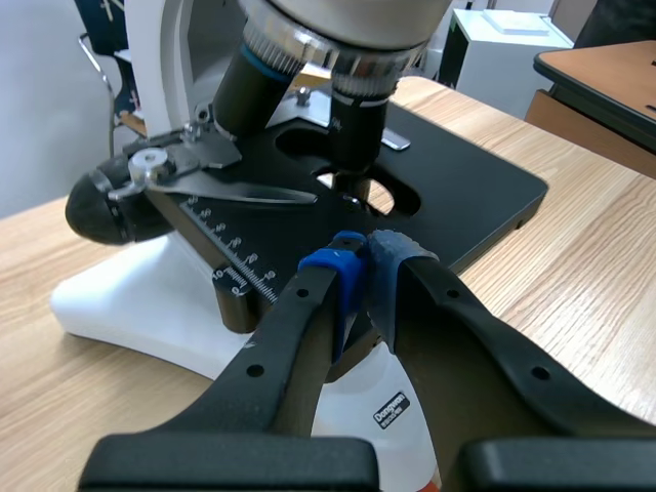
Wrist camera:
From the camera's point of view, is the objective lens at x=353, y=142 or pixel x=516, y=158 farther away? pixel x=516, y=158
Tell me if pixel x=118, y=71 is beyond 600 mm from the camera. yes
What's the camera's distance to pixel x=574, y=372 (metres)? 0.323 m
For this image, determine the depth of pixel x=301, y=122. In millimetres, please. 206 mm
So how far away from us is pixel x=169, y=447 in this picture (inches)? 1.8 in
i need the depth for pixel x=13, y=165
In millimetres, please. 1112 mm
